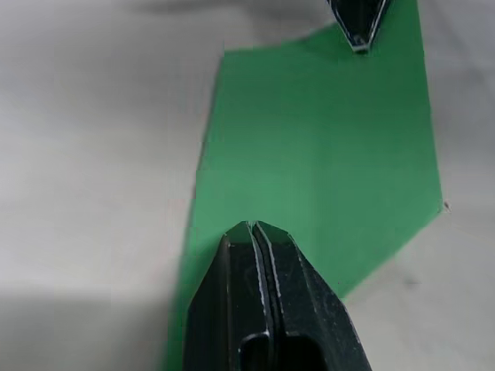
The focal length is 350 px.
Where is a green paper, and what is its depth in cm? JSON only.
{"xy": [319, 151], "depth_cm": 11.3}
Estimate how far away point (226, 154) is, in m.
0.115
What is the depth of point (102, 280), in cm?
9.7
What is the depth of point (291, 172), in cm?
11.0
